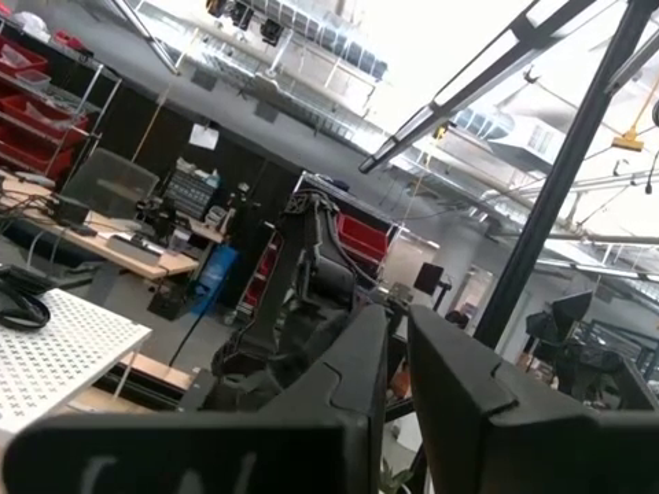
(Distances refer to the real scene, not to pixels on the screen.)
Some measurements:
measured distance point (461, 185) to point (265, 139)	2.07 meters.
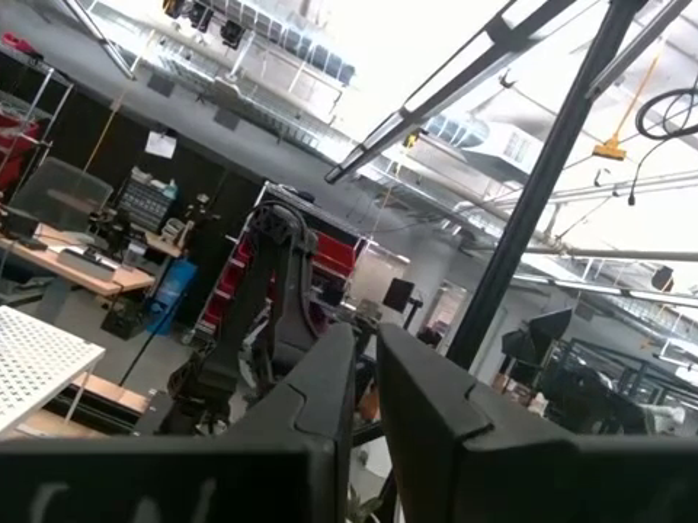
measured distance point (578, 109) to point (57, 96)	4.23 meters.
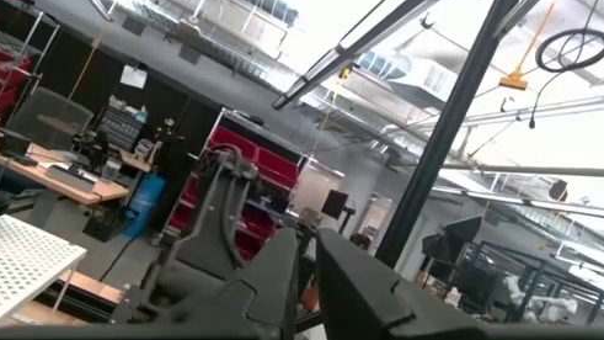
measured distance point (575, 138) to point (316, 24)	2.47 meters.
